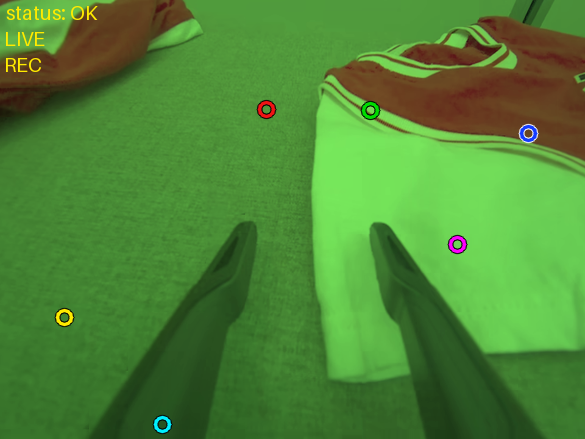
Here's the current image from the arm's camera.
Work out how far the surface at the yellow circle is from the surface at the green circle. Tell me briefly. ~0.158 m
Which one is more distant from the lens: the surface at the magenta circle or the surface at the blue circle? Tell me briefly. The surface at the blue circle is further away.
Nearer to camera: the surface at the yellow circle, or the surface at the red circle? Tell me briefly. The surface at the yellow circle is the nearer one.
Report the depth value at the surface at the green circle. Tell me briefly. Its depth is about 0.156 m.
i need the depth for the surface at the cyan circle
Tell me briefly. Around 0.056 m.
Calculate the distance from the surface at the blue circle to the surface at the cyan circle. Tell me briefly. Close to 0.185 m.
